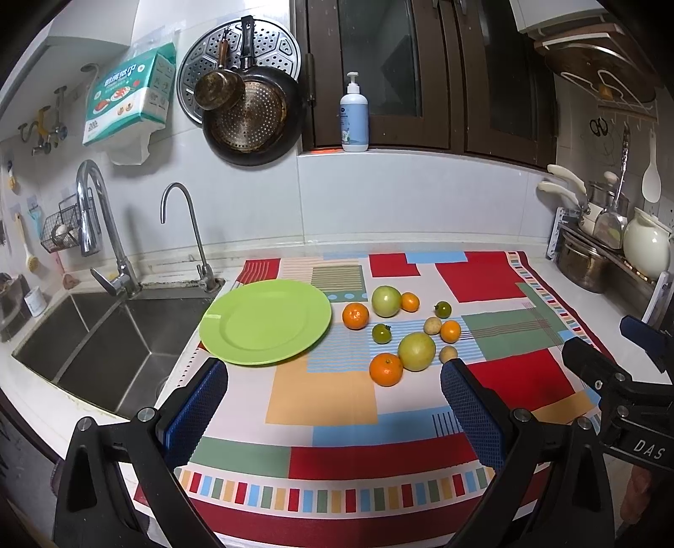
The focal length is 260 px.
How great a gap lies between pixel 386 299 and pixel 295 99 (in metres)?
0.42

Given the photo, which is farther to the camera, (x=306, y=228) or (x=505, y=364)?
(x=306, y=228)

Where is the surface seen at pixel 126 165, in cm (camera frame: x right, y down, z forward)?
(-56.4, -32.8, 47.6)

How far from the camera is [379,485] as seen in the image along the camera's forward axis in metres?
0.19

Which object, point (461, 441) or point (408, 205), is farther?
point (408, 205)

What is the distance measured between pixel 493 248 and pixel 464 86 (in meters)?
0.44

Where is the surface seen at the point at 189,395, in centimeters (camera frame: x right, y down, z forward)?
(-5.1, 3.9, 7.6)

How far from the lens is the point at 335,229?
0.60 meters

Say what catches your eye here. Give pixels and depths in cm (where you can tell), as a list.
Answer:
- big yellow-green fruit [416, 351]: 30.3 cm
- double sink [97, 337]
- soap bottle [354, 116]: 46.3 cm
- lime-green plate [266, 321]: 42.2 cm
- patchwork cloth [337, 405]: 28.4 cm
- green apple [386, 300]: 40.3 cm

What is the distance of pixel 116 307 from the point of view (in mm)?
517

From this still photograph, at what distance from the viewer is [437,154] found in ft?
1.69

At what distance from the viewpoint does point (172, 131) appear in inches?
17.67

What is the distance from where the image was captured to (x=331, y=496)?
0.614ft

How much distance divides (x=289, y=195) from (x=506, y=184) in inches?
21.44

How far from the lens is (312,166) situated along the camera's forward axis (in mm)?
518

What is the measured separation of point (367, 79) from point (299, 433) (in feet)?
2.31

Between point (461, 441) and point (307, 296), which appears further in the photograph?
point (307, 296)

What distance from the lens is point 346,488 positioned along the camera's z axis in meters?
0.19
